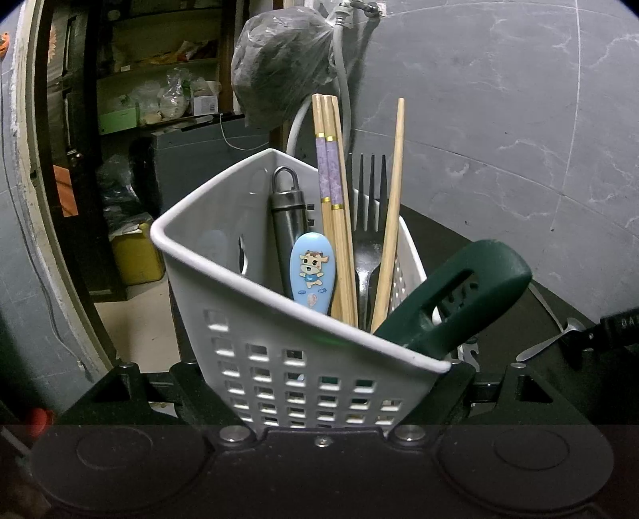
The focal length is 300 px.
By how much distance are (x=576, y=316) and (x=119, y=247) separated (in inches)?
71.59

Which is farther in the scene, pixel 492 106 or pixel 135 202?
pixel 135 202

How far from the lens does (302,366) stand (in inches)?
3.27

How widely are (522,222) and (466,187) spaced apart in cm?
12.6

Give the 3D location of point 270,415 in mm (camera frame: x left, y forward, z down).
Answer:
(20, 99, 51)

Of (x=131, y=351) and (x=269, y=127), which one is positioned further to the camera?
(x=131, y=351)

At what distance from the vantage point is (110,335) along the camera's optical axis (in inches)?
46.79

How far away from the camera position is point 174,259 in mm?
68

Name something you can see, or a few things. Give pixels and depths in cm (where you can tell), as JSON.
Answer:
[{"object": "blue spoon", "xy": [312, 272], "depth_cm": 14.5}, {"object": "green handle", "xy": [459, 296]}, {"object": "steel handle", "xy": [288, 224], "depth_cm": 15.2}, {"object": "white caddy", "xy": [304, 359], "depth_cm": 8.1}, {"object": "fork", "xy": [370, 240]}]

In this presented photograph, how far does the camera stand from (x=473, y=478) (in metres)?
0.041

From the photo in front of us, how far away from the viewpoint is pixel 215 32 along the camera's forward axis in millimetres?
1331

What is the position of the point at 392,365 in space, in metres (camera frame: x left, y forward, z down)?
(-0.019, 0.078, 0.025)

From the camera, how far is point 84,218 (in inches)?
44.94

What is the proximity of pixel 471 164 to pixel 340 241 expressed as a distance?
0.436m

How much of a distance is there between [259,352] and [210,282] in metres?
0.026

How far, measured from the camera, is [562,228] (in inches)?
13.12

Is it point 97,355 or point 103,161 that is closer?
point 97,355

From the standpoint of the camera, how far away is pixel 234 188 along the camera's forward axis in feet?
0.381
